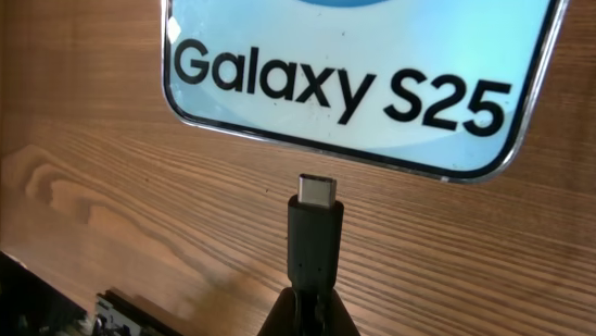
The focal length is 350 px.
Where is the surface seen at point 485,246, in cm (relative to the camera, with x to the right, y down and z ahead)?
(14.3, 5.9, 26.0)

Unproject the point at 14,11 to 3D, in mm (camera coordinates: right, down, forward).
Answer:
(-528, -292, 677)

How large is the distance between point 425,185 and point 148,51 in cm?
39.2

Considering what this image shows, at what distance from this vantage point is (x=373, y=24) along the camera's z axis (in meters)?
0.060

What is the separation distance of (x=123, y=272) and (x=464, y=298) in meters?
0.458

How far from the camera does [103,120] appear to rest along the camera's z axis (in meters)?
0.530

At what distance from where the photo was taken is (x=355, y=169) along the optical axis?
0.317 m

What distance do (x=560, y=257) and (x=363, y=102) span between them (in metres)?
0.254

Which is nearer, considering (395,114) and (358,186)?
(395,114)

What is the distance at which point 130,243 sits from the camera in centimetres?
50.2

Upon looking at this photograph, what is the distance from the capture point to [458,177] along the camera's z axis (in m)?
0.059

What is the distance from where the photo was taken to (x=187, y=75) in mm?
75

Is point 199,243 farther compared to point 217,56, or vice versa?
point 199,243

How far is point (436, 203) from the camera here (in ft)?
0.915

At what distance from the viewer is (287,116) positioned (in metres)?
0.068

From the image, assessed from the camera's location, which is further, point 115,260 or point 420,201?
point 115,260

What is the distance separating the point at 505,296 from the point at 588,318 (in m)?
0.050
